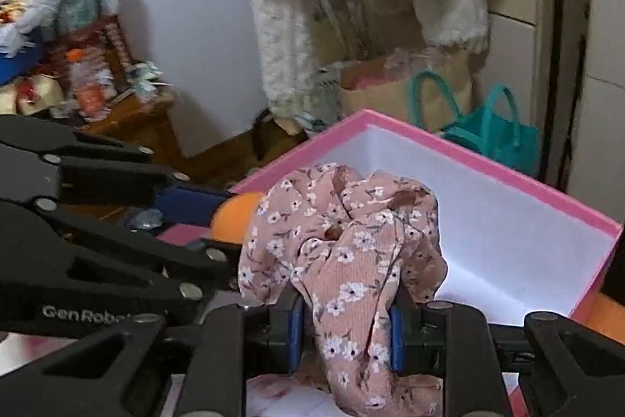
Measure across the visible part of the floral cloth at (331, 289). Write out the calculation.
True size ≈ 5.7 cm
Edge pixels: (237, 284), (434, 296)
Size in pixels = √((434 - 237)² + (296 - 284)²) = 197 px
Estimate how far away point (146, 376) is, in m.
0.07
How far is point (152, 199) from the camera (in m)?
0.21
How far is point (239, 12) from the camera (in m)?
1.44
